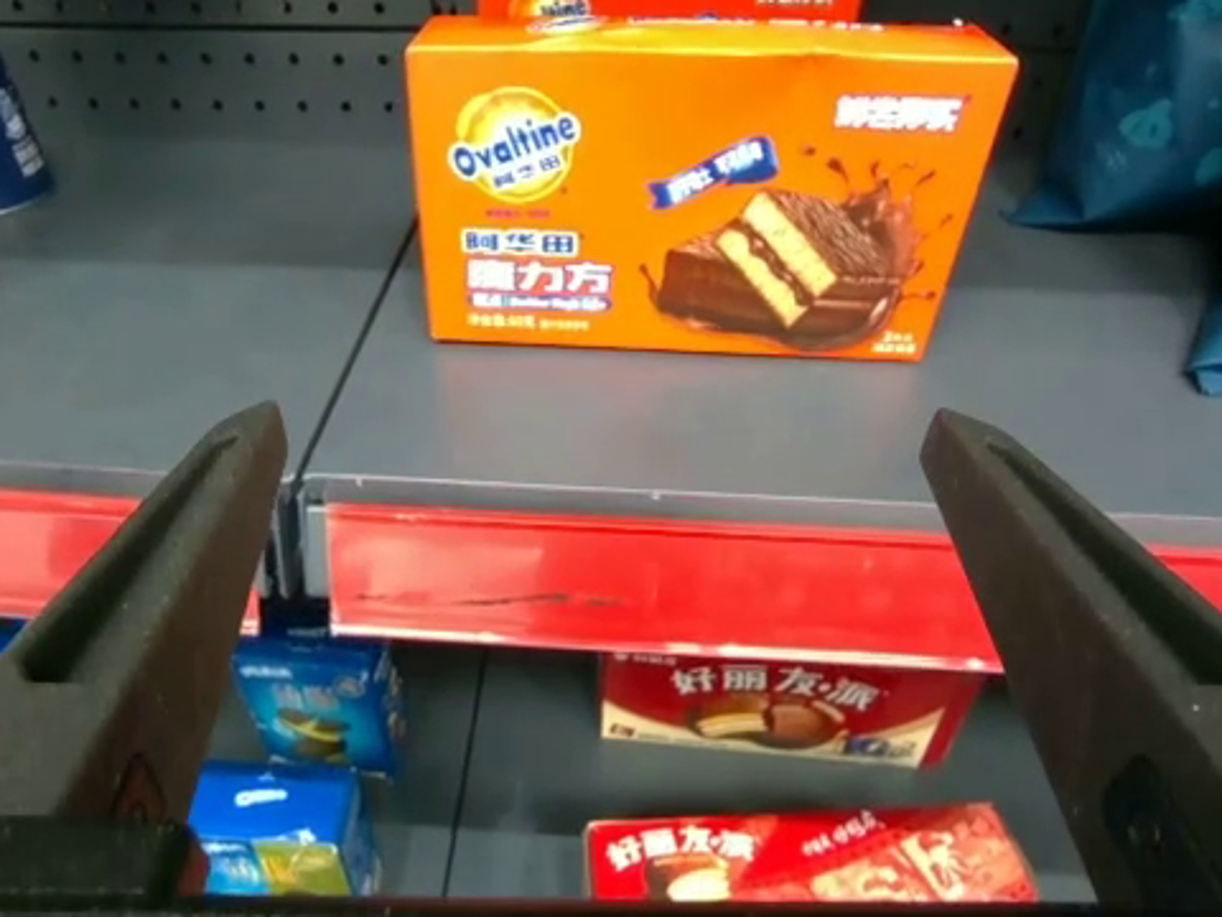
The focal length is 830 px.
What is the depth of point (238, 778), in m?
0.498
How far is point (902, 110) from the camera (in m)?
0.258
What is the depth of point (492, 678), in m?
0.685
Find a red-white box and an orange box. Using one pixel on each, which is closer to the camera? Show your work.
Red-white box: at (795, 709), depth: about 61.2 cm
Orange box: at (698, 179), depth: about 27.7 cm
Depths: 27.7 < 61.2
Closer: orange box
